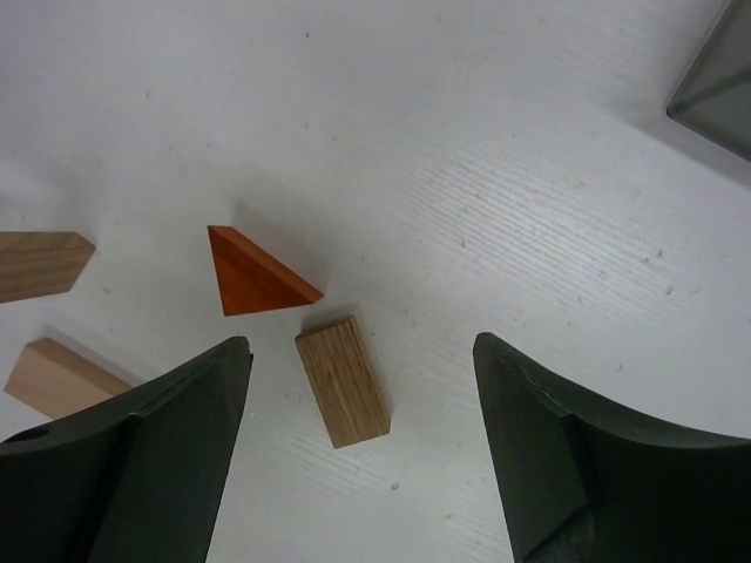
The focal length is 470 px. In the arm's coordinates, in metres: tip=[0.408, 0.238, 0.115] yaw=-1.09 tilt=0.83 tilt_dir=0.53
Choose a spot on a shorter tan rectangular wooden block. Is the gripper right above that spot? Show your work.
Shorter tan rectangular wooden block: pixel (332, 351)
Where the gripper would land: (377, 316)
Offset right in the picture ≈ -0.020 m
Offset up in the picture ≈ -0.015 m
Picture right, in the arm's axes = (cos(yaw), sin(yaw)) = (cos(-1.09), sin(-1.09)) = (0.462, -0.887)
Picture up, in the arm's axes = (-sin(yaw), cos(yaw)) = (0.887, 0.462)
Move = offset right × picture right + offset up × picture up = -0.020 × (0.462, -0.887) + (-0.015) × (0.887, 0.462) = (-0.023, 0.011) m
New position = tip + move = (0.408, 0.238) + (-0.023, 0.011) = (0.385, 0.249) m
Distance to move = √((-0.023)² + 0.011²) = 0.025 m
Lined up (within 0.02 m)? 0.025 ≥ 0.02, so no
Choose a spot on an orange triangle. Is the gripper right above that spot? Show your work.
Orange triangle: pixel (256, 284)
Where the gripper would land: (377, 316)
Offset right in the picture ≈ -0.052 m
Offset up in the picture ≈ 0.018 m
Picture right, in the arm's axes = (cos(yaw), sin(yaw)) = (cos(-1.09), sin(-1.09)) = (0.462, -0.887)
Picture up, in the arm's axes = (-sin(yaw), cos(yaw)) = (0.887, 0.462)
Move = offset right × picture right + offset up × picture up = -0.052 × (0.462, -0.887) + 0.018 × (0.887, 0.462) = (-0.008, 0.054) m
New position = tip + move = (0.408, 0.238) + (-0.008, 0.054) = (0.400, 0.292) m
Distance to move = √((-0.008)² + 0.054²) = 0.055 m
Lined up (within 0.02 m)? 0.055 ≥ 0.02, so no
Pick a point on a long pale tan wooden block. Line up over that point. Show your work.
Long pale tan wooden block: pixel (40, 263)
Where the gripper would land: (377, 316)
Offset right in the picture ≈ -0.149 m
Offset up in the picture ≈ 0.028 m
Picture right, in the arm's axes = (cos(yaw), sin(yaw)) = (cos(-1.09), sin(-1.09)) = (0.462, -0.887)
Picture up, in the arm's axes = (-sin(yaw), cos(yaw)) = (0.887, 0.462)
Move = offset right × picture right + offset up × picture up = -0.149 × (0.462, -0.887) + 0.028 × (0.887, 0.462) = (-0.044, 0.145) m
New position = tip + move = (0.408, 0.238) + (-0.044, 0.145) = (0.364, 0.383) m
Distance to move = √((-0.044)² + 0.145²) = 0.152 m
Lined up to begin with (within 0.02 m)? 0.152 ≥ 0.02, so no
